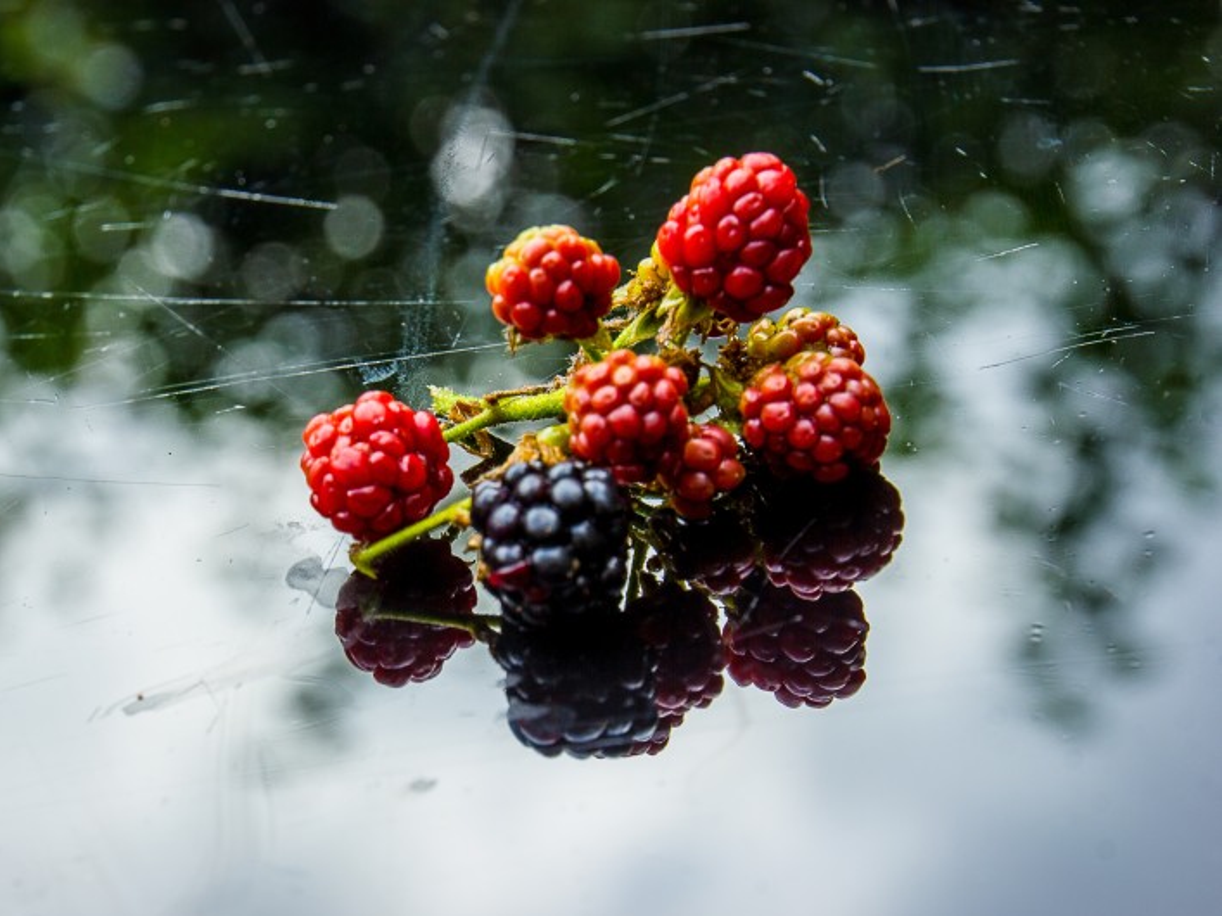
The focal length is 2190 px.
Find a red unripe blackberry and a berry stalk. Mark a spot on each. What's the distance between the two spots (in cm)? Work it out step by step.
Red unripe blackberry: pixel (738, 235), depth ~ 22.9 cm
Berry stalk: pixel (498, 410), depth ~ 24.2 cm
Offset across the image ~ 3.1 cm
Depth offset = 24.2 - 22.9 = 1.3 cm
Straight-line distance = sqrt(offset across the image**2 + depth offset**2) = sqrt(3.1**2 + 1.3**2) = 3.4 cm
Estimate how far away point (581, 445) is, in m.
0.222
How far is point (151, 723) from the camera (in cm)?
23.0
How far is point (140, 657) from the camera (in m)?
0.240
